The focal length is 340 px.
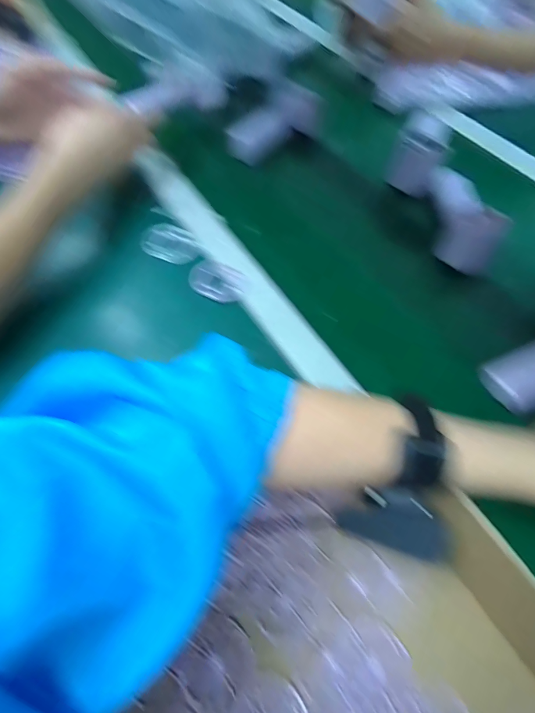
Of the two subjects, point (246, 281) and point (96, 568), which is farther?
point (246, 281)

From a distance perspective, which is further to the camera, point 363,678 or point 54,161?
point 54,161

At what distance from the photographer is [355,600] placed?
0.863ft

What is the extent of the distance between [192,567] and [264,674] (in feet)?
0.551

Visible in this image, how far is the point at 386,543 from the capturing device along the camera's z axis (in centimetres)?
22.2

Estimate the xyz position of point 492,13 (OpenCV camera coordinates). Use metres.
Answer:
(0.408, -0.624, 0.617)

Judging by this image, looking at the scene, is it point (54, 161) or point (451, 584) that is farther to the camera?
point (54, 161)

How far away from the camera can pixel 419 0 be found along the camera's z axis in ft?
1.624

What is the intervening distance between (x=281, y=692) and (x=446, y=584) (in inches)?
5.90

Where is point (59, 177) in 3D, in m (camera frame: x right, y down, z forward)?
(-0.239, -0.206, 0.391)

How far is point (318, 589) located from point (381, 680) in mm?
66

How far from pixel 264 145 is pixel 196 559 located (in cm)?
54.1

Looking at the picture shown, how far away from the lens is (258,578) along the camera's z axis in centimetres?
26.9

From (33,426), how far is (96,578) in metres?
0.069

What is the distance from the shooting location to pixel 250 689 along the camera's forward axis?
0.241 meters

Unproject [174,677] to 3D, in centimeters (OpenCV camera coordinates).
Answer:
(-6.6, 22.8, 24.1)

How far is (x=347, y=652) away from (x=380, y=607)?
0.040 meters

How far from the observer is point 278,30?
626mm

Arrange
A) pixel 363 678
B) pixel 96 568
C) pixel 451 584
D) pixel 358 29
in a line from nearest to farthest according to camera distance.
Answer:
pixel 96 568 < pixel 363 678 < pixel 451 584 < pixel 358 29

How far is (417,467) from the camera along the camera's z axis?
203 mm

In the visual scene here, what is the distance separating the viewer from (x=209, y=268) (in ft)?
1.362

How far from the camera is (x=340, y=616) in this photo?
25.9 cm

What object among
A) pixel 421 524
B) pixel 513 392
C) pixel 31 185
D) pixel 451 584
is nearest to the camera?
pixel 421 524
